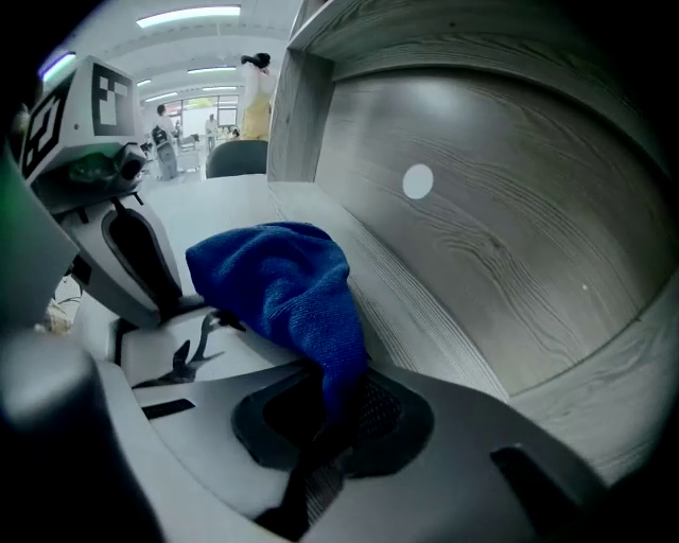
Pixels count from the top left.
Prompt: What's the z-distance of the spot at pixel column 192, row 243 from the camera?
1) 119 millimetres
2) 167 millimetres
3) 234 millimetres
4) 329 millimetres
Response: 2) 167 millimetres

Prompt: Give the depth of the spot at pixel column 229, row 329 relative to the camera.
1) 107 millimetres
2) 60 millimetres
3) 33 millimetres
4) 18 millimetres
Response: 1) 107 millimetres

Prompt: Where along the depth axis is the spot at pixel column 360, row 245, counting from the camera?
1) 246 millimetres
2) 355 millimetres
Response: 1) 246 millimetres

